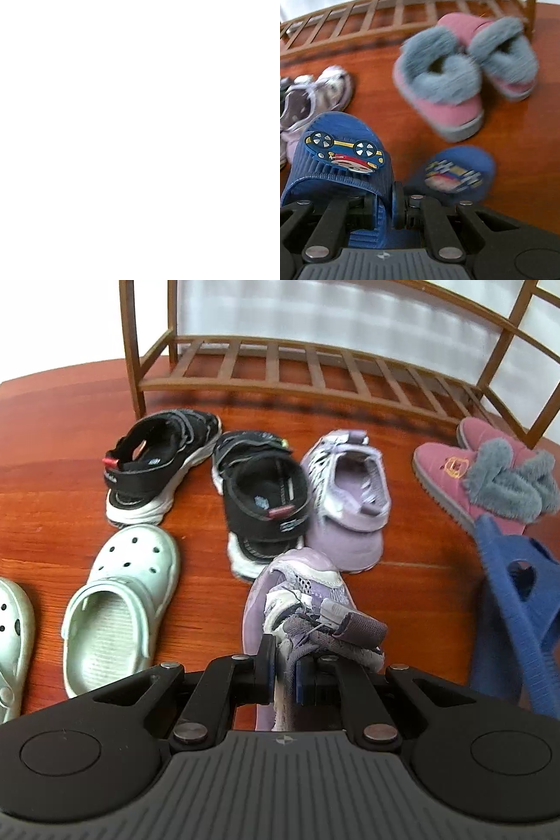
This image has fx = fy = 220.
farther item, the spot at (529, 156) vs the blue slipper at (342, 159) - The spot at (529, 156).
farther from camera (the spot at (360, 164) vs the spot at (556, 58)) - The spot at (556, 58).
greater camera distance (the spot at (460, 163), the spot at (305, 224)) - The spot at (460, 163).
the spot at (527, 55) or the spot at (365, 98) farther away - The spot at (365, 98).
